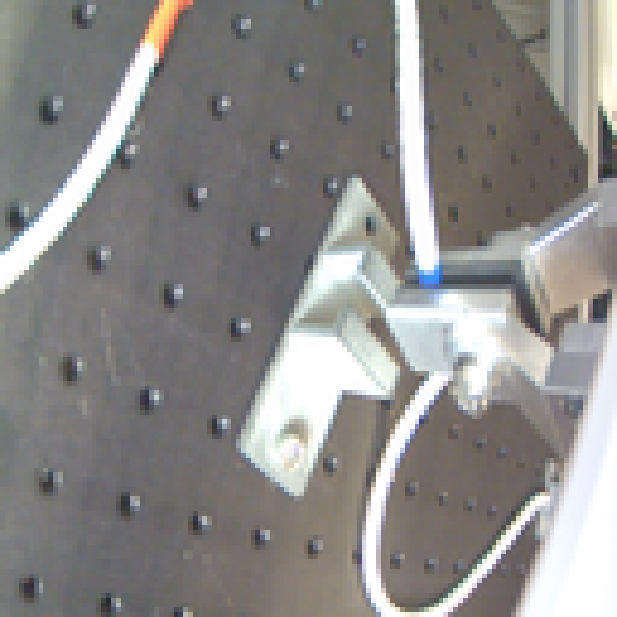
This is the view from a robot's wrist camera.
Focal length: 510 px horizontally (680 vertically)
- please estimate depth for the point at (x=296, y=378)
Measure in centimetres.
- 18 centimeters
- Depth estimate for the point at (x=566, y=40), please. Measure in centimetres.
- 40 centimeters
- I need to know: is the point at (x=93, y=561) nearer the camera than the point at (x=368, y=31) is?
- Yes
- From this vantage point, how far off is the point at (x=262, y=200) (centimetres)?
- 17 centimeters
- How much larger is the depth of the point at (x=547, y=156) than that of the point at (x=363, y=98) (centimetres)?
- 10 centimeters
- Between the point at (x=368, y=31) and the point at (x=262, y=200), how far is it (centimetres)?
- 8 centimeters
